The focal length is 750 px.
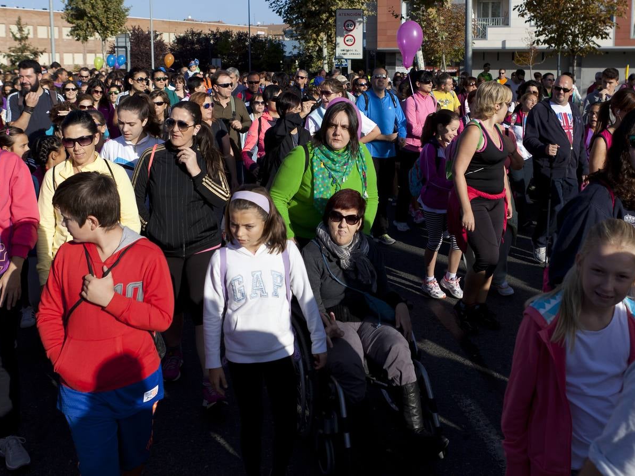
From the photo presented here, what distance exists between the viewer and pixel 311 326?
3.85 meters

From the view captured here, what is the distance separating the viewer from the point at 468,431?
447 cm

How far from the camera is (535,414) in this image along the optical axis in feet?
8.37

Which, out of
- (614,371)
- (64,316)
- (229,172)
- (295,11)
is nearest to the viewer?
(614,371)

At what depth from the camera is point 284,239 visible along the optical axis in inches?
151

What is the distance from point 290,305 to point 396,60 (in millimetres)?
51044

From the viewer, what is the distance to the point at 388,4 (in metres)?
52.3

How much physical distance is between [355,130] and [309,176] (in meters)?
0.44

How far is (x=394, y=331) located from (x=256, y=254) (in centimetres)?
93

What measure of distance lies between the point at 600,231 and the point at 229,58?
5437 cm

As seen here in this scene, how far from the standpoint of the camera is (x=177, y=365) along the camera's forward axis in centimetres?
537

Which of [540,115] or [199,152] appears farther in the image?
[540,115]

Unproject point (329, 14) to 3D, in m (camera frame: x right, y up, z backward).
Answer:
(0.58, 10.30, -34.71)

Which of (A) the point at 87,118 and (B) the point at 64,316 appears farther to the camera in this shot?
(A) the point at 87,118

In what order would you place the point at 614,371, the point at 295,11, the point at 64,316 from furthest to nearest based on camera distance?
the point at 295,11, the point at 64,316, the point at 614,371

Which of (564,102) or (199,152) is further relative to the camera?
(564,102)

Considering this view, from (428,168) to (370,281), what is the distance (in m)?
3.26

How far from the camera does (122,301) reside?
3.21 metres

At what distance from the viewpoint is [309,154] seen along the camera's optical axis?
4.99m

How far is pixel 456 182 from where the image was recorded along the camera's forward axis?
567 cm

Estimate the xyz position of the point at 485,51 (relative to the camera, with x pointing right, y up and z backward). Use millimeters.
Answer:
(11095, 12319, -49303)

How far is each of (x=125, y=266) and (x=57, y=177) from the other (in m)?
1.59

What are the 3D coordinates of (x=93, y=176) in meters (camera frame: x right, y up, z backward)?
(-0.97, 0.27, -3.34)
